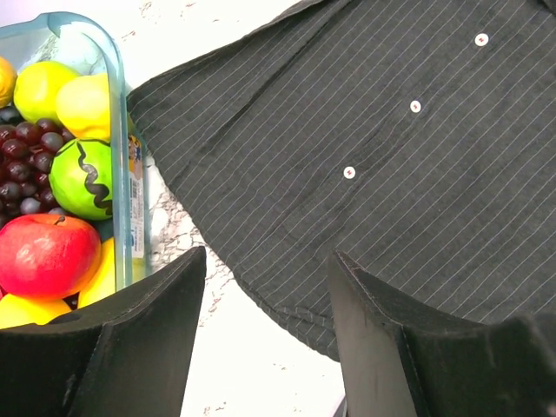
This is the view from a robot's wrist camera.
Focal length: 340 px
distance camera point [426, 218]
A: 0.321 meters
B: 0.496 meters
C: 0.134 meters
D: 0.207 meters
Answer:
A
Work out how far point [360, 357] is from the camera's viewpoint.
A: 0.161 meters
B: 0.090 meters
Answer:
B
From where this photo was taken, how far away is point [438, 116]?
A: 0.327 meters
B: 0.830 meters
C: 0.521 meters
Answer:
A
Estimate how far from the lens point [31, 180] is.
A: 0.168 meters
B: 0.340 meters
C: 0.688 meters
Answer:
B
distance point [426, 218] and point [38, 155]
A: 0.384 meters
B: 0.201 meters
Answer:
A
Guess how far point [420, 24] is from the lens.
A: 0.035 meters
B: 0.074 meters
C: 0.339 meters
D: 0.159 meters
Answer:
C
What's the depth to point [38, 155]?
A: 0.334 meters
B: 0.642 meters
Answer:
A
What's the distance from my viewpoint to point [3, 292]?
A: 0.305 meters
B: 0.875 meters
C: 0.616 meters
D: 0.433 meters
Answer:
A
